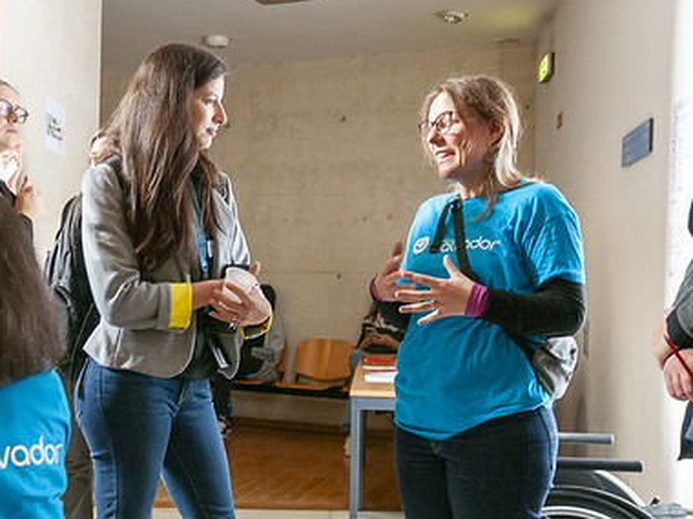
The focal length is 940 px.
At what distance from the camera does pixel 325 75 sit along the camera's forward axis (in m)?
8.17

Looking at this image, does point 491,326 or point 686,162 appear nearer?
point 491,326

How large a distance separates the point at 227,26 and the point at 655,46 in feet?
12.7

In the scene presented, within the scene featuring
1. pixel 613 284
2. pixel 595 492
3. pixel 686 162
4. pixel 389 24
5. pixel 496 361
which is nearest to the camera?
pixel 496 361

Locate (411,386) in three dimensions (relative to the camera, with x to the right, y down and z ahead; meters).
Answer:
(0.13, 0.27, 2.00)

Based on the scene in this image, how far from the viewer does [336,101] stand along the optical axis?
8136 millimetres

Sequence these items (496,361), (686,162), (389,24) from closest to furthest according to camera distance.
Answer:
(496,361) → (686,162) → (389,24)

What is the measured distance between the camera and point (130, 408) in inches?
75.6

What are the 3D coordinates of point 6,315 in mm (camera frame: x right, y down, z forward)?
(-420, 70, 1140)

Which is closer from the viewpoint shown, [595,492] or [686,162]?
[595,492]

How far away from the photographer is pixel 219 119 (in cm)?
215

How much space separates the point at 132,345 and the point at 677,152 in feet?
7.74

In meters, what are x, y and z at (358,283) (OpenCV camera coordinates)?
(0.09, 0.21, 8.10)

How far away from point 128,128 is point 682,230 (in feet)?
7.12

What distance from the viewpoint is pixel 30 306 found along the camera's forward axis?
1193mm

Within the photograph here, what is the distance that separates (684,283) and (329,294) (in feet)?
21.1

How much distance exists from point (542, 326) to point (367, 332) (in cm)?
539

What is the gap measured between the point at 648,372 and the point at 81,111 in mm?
2855

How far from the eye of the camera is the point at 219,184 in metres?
2.18

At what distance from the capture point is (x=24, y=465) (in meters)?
1.13

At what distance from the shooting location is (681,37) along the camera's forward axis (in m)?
3.59

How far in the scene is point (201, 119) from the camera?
2.06 metres

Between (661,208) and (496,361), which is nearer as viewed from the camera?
(496,361)
